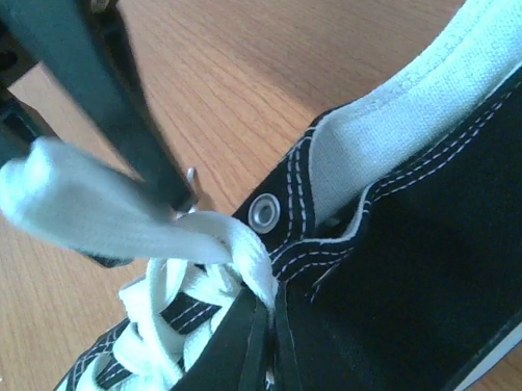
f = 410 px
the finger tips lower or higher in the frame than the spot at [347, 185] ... lower
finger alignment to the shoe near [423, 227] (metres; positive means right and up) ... +0.04, +0.01
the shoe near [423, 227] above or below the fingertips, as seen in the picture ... above
